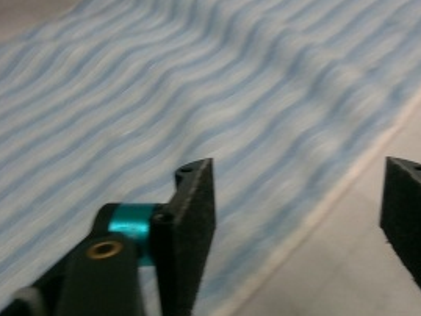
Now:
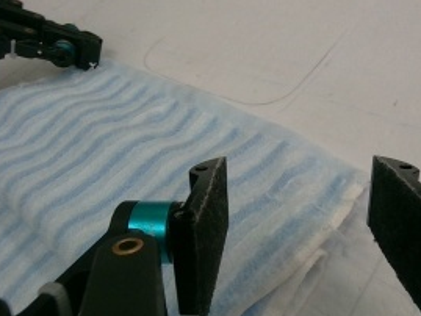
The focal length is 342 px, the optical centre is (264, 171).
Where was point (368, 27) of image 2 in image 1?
out of view
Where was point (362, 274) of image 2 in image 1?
hidden
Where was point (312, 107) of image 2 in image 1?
[362, 42]
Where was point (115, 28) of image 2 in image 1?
out of view
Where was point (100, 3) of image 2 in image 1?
out of view
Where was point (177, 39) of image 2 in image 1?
out of view
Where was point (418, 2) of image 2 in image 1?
out of view
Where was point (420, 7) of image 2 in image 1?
out of view
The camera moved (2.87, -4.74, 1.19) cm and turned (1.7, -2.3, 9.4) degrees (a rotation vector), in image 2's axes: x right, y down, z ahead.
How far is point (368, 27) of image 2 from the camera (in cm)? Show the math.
Match in image 1: out of view, so can't triangulate
Depth ≈ 23.8 cm
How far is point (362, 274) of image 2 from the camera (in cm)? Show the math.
Match in image 1: hidden, so can't triangulate
Depth ≈ 14.2 cm
